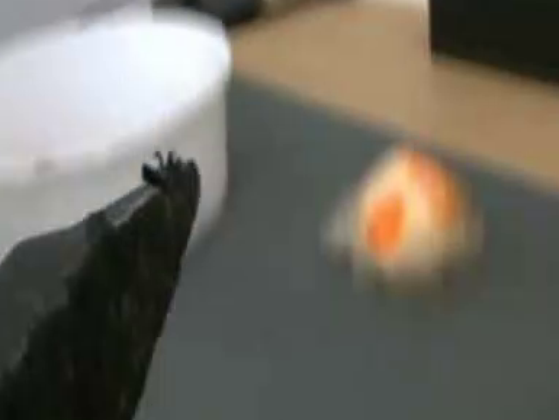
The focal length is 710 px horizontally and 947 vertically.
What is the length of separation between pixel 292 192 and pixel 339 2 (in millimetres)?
417

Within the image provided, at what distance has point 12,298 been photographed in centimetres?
9.5

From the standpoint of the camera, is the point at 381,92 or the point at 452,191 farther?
the point at 381,92

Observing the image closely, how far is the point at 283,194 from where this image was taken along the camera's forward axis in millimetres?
631

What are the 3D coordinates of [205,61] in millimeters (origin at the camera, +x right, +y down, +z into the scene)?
(-61, -97, 640)

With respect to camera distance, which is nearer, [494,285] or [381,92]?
[494,285]

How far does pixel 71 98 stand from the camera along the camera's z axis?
68.2cm

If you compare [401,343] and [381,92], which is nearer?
[401,343]

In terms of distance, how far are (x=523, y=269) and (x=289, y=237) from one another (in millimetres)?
189

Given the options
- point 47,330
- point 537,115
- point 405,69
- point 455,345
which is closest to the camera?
point 47,330

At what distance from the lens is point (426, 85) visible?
0.745 meters

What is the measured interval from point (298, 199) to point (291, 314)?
0.125m

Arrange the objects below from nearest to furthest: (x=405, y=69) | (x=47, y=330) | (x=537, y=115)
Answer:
(x=47, y=330) → (x=537, y=115) → (x=405, y=69)

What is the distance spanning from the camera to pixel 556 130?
24.78 inches

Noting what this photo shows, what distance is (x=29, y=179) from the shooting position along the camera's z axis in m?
0.494

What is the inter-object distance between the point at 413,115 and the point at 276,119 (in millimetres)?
141

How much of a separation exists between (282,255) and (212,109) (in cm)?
9.8

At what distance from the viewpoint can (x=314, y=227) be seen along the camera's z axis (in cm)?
58.4

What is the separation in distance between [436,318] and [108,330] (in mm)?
394

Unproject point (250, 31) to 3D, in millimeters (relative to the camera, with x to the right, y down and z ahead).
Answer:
(-34, -175, 944)

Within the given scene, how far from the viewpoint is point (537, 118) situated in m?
0.650

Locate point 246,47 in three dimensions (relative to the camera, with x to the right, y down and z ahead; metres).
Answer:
(-0.038, -0.152, 0.902)

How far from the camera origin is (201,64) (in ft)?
2.125
